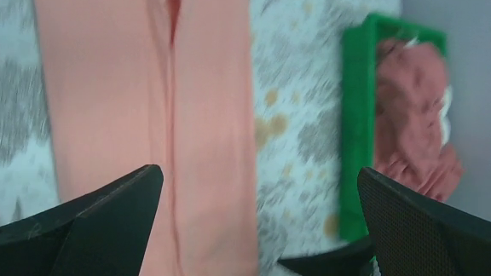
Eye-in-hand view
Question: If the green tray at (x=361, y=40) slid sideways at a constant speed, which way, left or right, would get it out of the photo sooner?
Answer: right

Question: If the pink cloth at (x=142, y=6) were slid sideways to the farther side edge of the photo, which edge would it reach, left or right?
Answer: right

